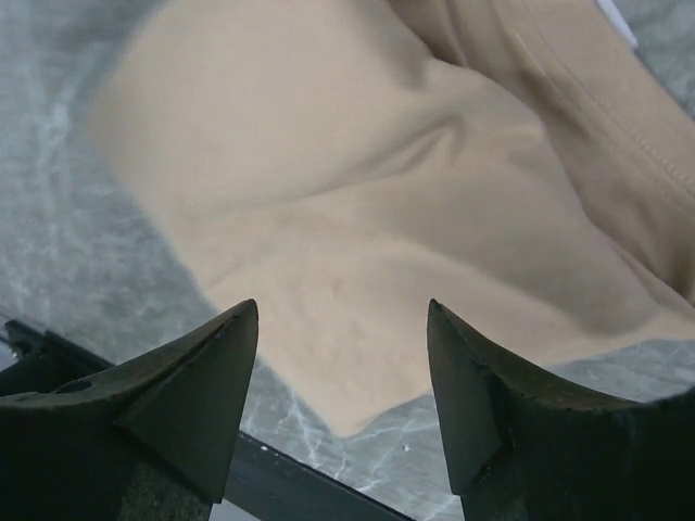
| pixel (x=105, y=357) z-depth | 0.458 meters |
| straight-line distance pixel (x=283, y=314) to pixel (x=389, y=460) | 0.148 meters |
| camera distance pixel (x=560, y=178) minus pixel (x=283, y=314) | -0.066 meters |
